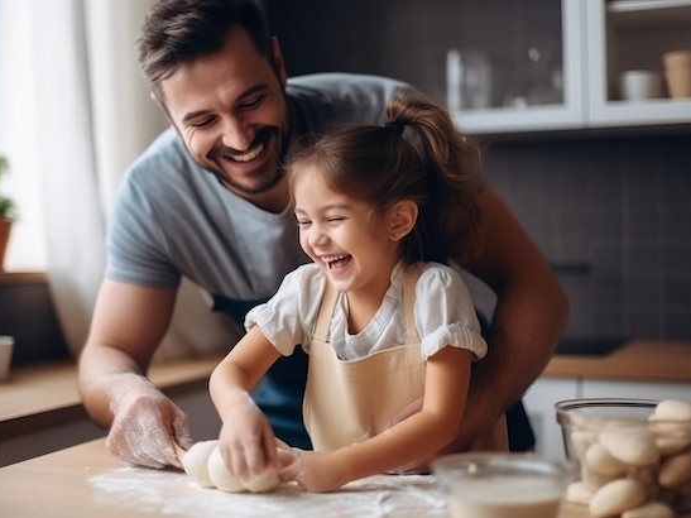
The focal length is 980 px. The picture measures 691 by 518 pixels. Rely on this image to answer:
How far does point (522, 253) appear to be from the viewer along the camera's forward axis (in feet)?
4.96

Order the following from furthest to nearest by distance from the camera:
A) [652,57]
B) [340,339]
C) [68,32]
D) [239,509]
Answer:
[652,57]
[68,32]
[340,339]
[239,509]

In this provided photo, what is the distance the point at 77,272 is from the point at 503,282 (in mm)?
1212

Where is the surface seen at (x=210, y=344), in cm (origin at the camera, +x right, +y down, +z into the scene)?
(-36, 22, 257)

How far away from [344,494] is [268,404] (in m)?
0.57

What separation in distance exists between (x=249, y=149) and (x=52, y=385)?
831 mm

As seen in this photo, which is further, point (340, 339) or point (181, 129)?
point (181, 129)

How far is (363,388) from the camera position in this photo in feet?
3.83

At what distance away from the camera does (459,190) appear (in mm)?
1241

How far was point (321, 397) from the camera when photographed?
121 cm

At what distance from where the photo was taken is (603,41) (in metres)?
2.47

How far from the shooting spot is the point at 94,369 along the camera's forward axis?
1.52 m

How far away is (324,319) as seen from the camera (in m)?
1.21

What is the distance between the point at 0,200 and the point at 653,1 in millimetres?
1663

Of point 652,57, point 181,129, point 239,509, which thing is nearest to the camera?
point 239,509

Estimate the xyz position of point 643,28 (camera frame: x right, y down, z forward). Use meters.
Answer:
(0.81, -0.62, 2.66)

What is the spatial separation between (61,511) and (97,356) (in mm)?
587

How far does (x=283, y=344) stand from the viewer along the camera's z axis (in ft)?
3.96

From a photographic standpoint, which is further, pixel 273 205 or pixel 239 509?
pixel 273 205

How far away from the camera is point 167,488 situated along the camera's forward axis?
1.09 metres

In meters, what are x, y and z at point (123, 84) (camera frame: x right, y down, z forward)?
(-0.54, -0.43, 2.36)

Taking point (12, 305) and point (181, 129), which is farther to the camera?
point (12, 305)

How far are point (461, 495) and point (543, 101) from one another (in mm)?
1893
